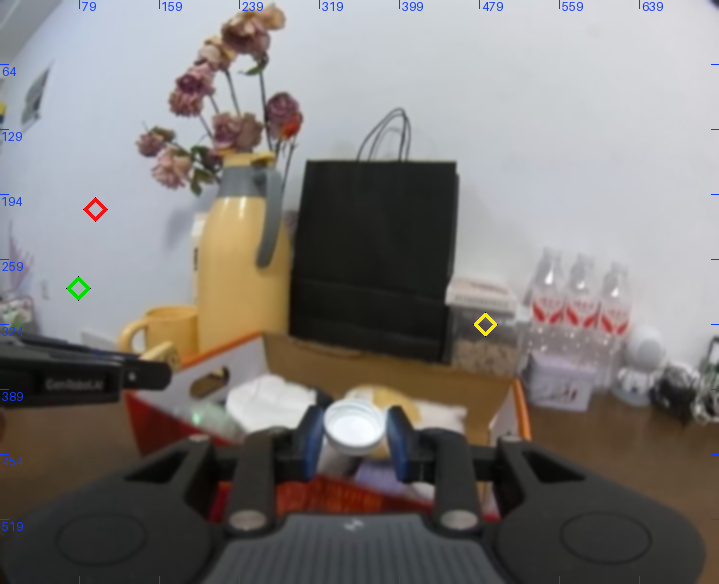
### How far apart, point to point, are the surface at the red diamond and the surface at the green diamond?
31.2cm

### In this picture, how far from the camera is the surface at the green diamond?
102.3cm

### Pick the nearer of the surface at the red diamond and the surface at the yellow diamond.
the surface at the yellow diamond

